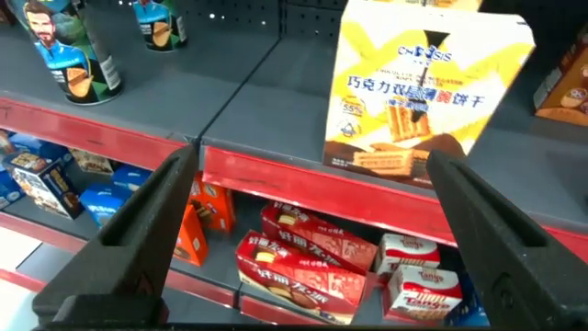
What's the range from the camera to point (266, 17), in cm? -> 48.3
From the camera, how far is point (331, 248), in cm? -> 54.7
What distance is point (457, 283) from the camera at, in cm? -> 48.6
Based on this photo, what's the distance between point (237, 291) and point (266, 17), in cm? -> 51.0
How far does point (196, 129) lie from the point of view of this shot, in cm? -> 32.9
